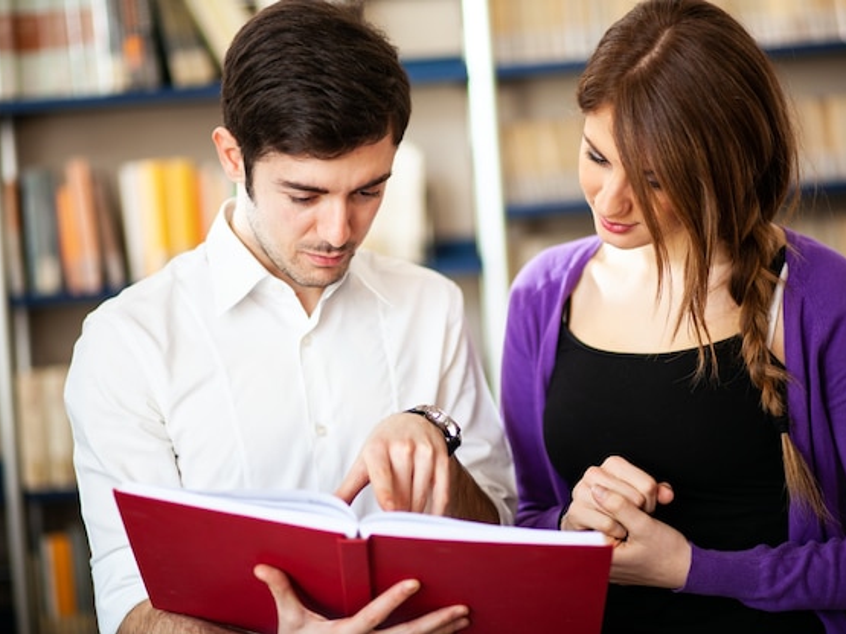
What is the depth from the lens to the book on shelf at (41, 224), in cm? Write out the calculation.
Edges: (35, 168), (46, 295)
Actual size parallel to the image plane ≈ 34.4 cm
Size in pixels = √((46 − 35)² + (295 − 168)²) = 127 px
Focal length ≈ 1140 px
Distance from the camera = focal length × actual size / size in pixels = 1140 × 34.4 / 127 = 308.8 cm
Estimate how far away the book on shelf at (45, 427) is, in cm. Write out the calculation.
Edges: (41, 368), (49, 489)
Actual size parallel to the image plane ≈ 33.3 cm
Size in pixels = √((49 − 41)² + (489 − 368)²) = 121 px
Distance from the camera = focal length × actual size / size in pixels = 1140 × 33.3 / 121 = 313.7 cm
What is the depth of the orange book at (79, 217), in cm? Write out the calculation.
Edges: (70, 160), (85, 293)
Actual size parallel to the image plane ≈ 36.3 cm
Size in pixels = √((85 − 70)² + (293 − 160)²) = 134 px
Distance from the camera = focal length × actual size / size in pixels = 1140 × 36.3 / 134 = 308.8 cm
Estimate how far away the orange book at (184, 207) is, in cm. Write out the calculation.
Edges: (177, 158), (186, 251)
Actual size parallel to the image plane ≈ 25.3 cm
Size in pixels = √((186 − 177)² + (251 − 158)²) = 93 px
Distance from the camera = focal length × actual size / size in pixels = 1140 × 25.3 / 93 = 310.1 cm
